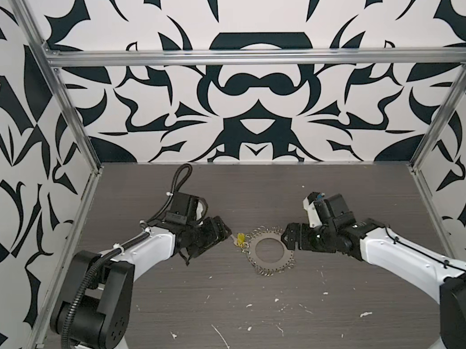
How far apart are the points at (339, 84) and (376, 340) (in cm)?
73.1
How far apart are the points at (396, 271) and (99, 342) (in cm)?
48.4
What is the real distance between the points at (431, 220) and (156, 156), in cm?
97.7
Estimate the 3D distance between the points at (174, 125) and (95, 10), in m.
0.390
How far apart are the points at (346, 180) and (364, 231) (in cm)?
64.4
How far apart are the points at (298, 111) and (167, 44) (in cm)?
45.5
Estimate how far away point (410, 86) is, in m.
1.041
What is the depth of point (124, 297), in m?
0.478
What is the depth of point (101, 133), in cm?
117.2
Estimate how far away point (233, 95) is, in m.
1.057
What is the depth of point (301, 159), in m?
1.267
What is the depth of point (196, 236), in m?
0.813
